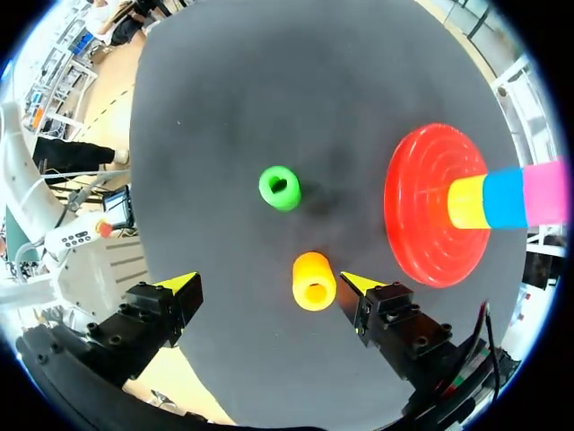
measured depth of the orange cylinder near (313, 279) = 10.5 cm
the point at (346, 145) observed depth = 15.3 cm
the point at (300, 122) camera distance = 16.0 cm
sensor-to-point at (119, 276) distance = 28.7 cm
nearer of the point at (361, 300) and the point at (404, 184) = the point at (361, 300)
